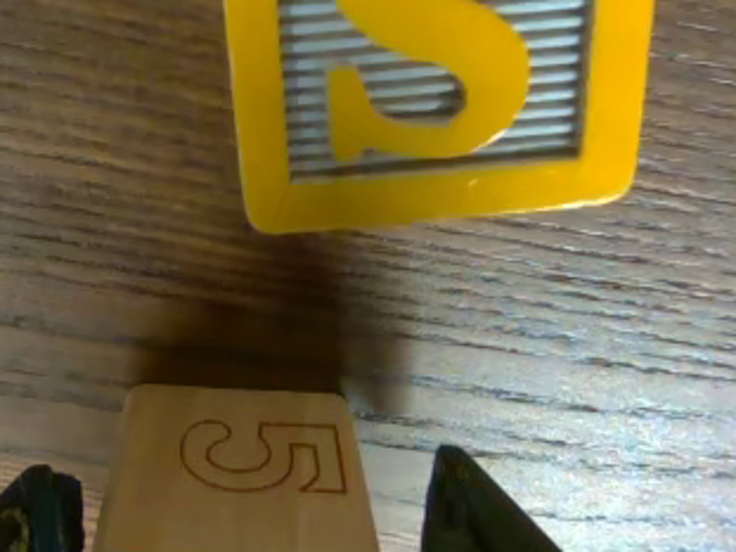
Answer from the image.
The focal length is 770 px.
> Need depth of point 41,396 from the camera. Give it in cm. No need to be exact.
10 cm
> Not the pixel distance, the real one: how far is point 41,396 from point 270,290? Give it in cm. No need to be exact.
4 cm
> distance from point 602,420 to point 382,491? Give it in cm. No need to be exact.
3 cm
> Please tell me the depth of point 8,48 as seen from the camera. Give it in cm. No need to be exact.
8 cm
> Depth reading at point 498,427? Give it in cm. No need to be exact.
11 cm
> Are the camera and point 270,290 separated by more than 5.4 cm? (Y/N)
Y
